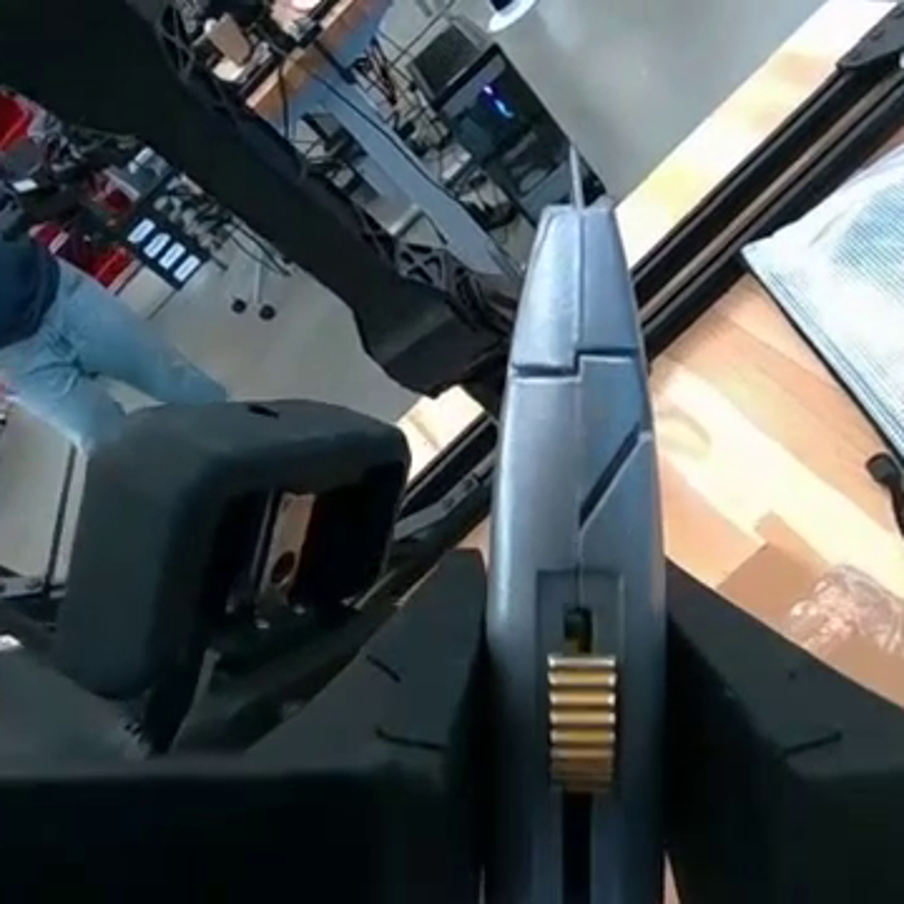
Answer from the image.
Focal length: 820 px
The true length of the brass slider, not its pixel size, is 1.2 centimeters.
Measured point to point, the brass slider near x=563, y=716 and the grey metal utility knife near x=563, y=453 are 2.5 centimeters apart.
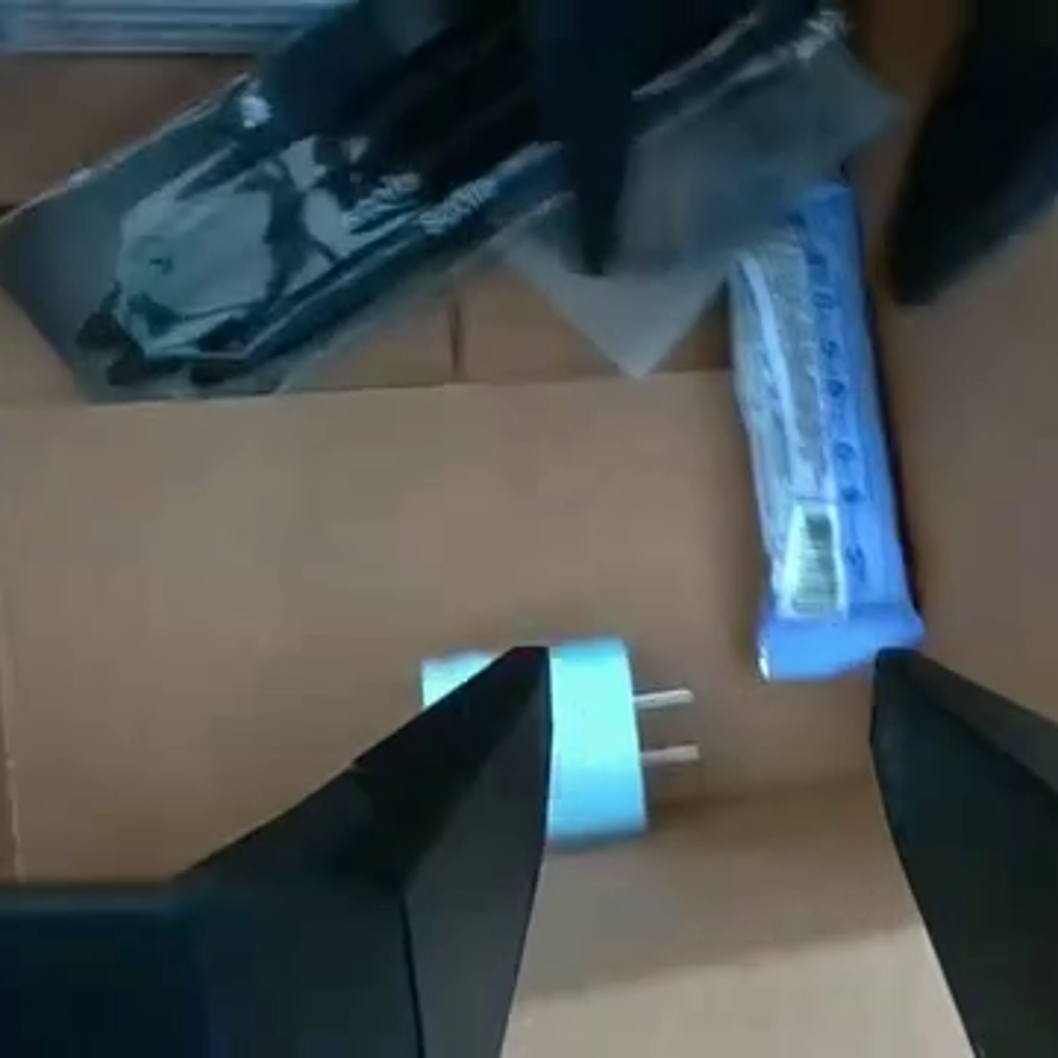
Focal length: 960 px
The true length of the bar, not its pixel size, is 10.4 centimeters.
